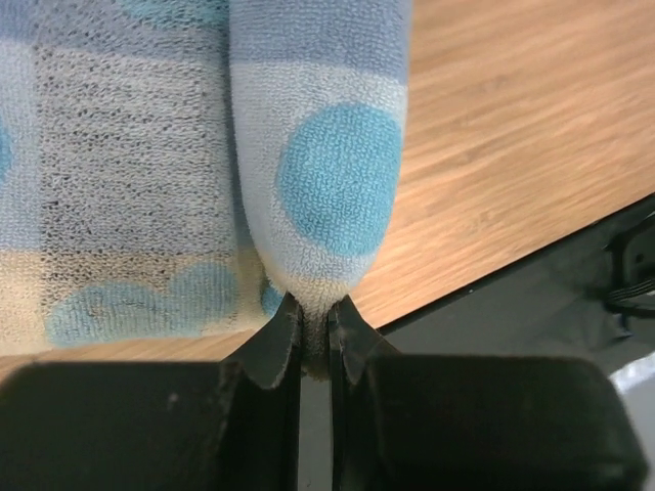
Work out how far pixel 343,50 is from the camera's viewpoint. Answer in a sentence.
The photo places pixel 343,50 at a depth of 4.6 inches.
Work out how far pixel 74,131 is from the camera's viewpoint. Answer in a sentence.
The photo places pixel 74,131 at a depth of 5.3 inches.
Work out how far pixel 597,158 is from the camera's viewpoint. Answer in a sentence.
The photo places pixel 597,158 at a depth of 8.5 inches.
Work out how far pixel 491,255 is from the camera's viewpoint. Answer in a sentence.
The photo places pixel 491,255 at a depth of 8.3 inches.
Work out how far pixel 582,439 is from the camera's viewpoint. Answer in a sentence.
The photo places pixel 582,439 at a depth of 1.2 inches.
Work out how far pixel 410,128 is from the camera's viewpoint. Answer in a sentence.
The photo places pixel 410,128 at a depth of 7.0 inches.
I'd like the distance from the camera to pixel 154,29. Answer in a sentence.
Pixel 154,29 has a depth from the camera of 5.3 inches.
